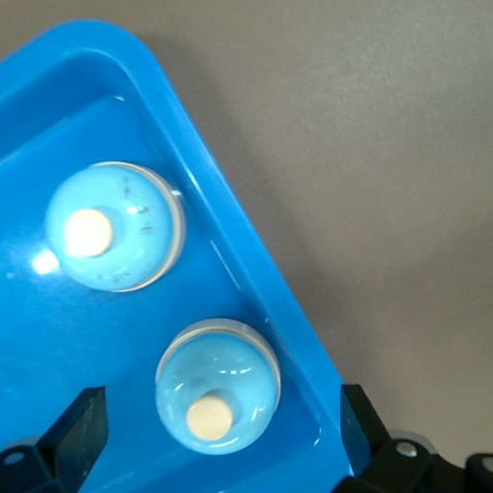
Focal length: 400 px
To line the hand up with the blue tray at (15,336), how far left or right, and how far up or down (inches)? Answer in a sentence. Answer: Lining up the fingers on the blue tray means moving them 4.6 inches to the left and 0.2 inches up.
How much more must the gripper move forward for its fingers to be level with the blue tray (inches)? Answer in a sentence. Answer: Ignoring sideways offset, the blue tray is ahead of the fingertips along the tool axis by 2.1 inches.
